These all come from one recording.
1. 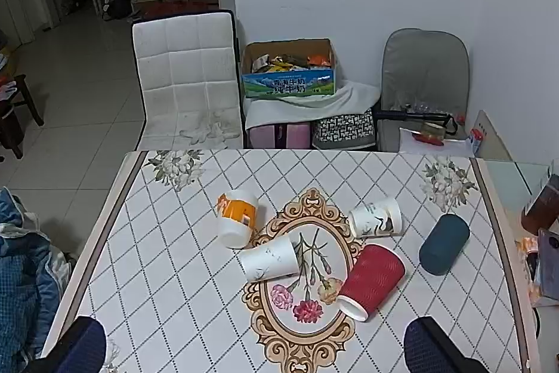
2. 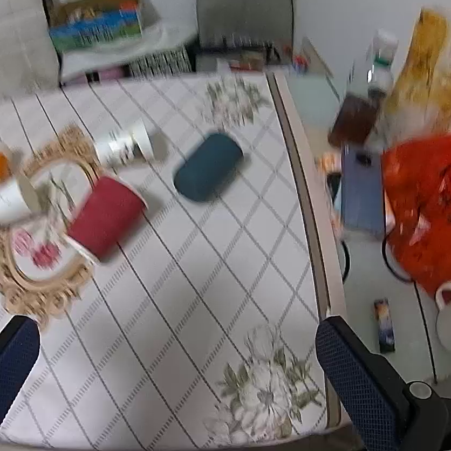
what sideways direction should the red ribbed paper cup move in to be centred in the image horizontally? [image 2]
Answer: Right.
